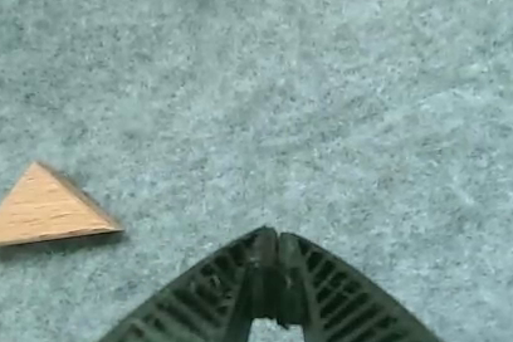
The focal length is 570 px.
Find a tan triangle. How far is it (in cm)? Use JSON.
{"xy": [44, 206], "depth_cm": 17.4}
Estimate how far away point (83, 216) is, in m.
0.173
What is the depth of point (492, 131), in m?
0.172
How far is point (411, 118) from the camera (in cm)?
17.5
